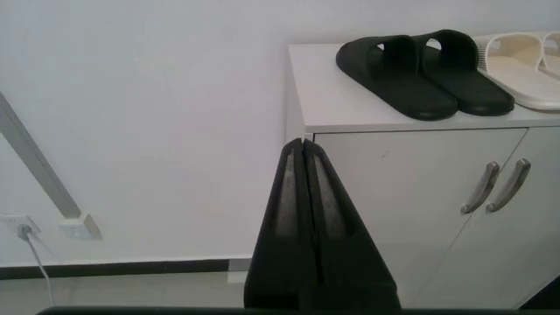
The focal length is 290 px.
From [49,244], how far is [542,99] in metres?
1.074

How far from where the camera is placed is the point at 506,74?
36.5 cm

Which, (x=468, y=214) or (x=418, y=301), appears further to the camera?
(x=418, y=301)

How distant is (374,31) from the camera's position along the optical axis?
0.488m

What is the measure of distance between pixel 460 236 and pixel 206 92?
0.483m

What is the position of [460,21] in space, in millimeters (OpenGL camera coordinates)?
(314, 243, -487)

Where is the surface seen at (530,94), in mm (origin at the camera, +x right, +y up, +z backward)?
(288, 78, -322)

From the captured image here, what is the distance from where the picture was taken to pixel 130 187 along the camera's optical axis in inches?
26.09

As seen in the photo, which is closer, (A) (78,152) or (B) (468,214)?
(B) (468,214)

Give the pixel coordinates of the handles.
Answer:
(485,189)

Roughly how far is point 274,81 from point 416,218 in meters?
0.327

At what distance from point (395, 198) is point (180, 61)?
0.409 m

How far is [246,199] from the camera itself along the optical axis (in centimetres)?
70.8

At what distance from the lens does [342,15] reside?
18.44 inches

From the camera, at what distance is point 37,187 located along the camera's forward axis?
64.4cm

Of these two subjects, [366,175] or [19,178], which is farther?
[19,178]

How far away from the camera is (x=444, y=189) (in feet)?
1.138

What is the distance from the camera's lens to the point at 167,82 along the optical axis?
0.516 m
